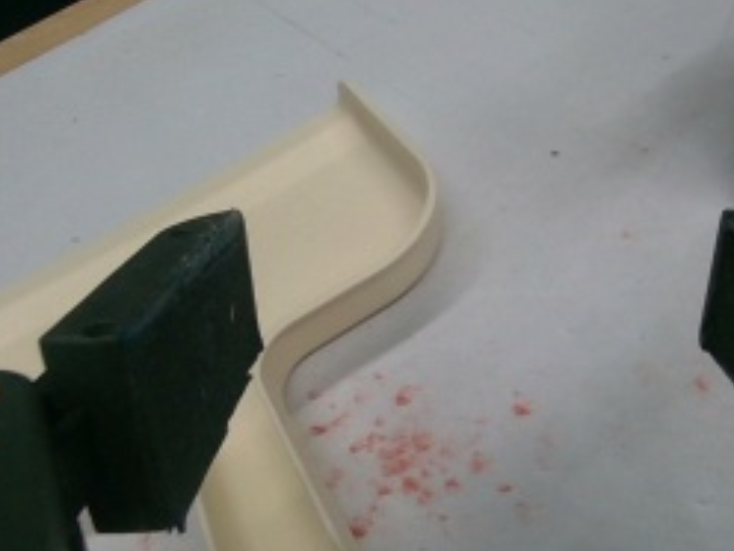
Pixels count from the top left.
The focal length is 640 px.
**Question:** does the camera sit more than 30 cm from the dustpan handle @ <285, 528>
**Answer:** no

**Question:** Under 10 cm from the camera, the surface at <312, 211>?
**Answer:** no

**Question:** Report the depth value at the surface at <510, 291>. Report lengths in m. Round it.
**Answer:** approx. 0.19 m

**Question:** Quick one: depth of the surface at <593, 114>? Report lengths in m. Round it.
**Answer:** approx. 0.22 m

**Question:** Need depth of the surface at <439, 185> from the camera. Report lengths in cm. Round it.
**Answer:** approx. 22 cm

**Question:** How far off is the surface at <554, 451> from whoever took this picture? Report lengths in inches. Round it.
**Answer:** approx. 6 in

